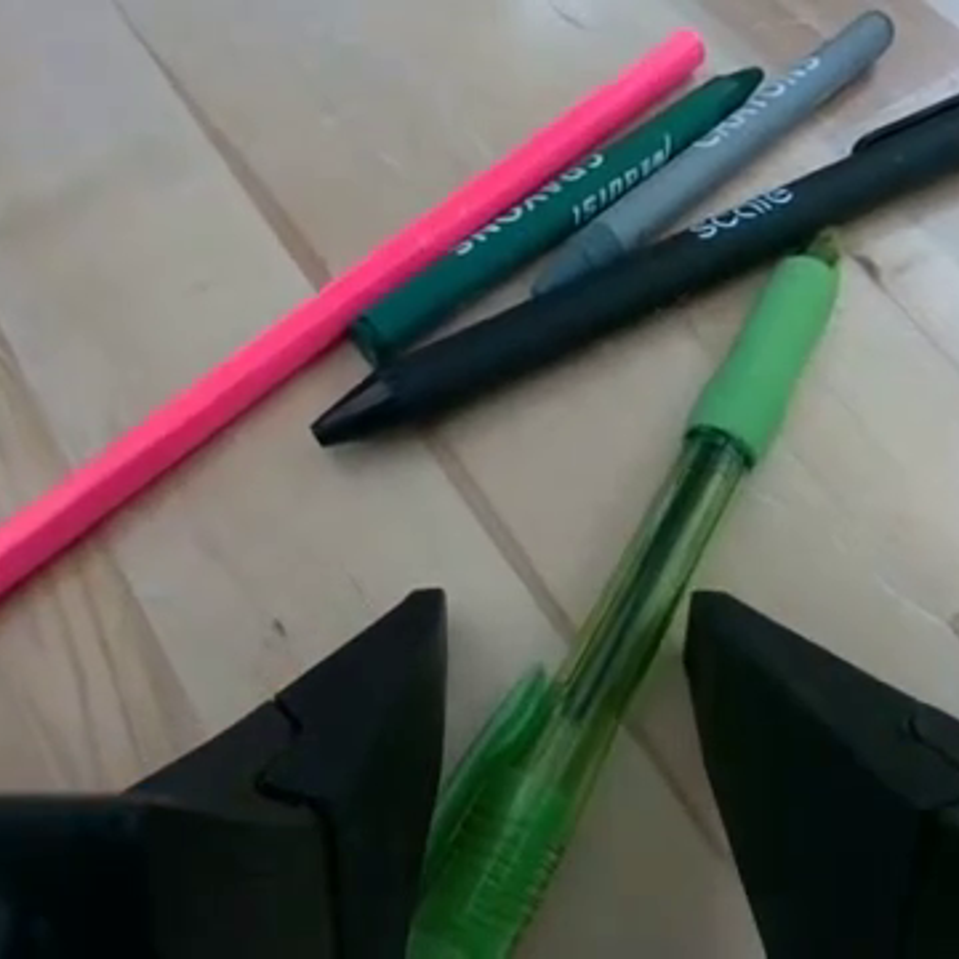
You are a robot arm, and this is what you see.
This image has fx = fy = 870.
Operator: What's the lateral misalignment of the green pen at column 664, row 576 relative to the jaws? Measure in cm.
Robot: 1.2 right
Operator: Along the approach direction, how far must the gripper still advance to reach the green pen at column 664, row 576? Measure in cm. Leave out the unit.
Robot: 0.5
